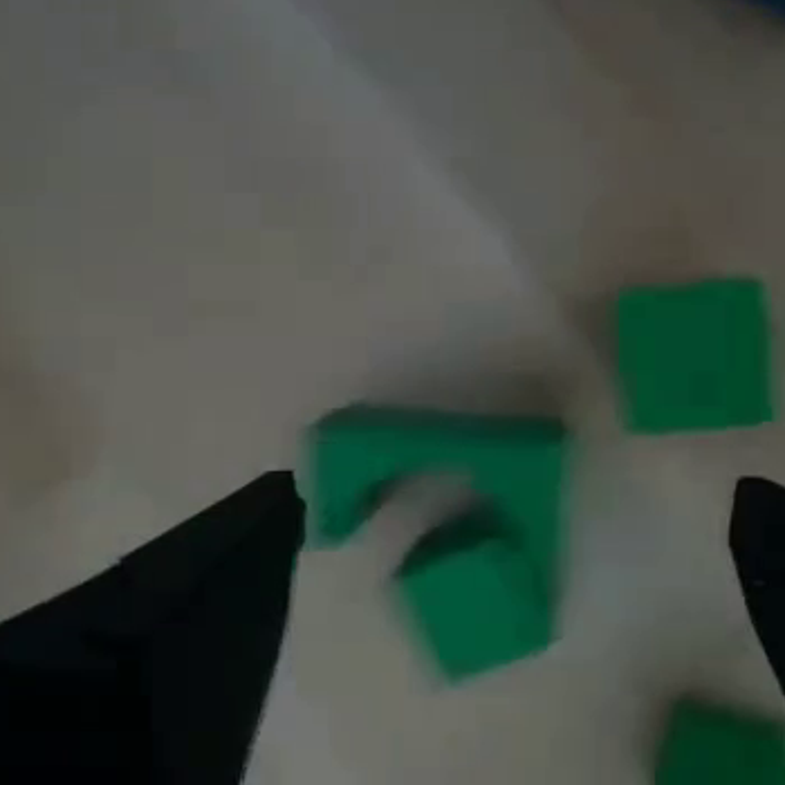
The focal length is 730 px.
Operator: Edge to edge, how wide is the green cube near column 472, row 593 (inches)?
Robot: 1.2
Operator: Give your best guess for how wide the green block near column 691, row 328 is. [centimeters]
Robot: 2.9
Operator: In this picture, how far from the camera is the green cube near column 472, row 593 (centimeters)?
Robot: 16.5
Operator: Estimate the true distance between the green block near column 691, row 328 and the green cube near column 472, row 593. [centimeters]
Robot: 7.6
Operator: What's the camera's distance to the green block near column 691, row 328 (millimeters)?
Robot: 144
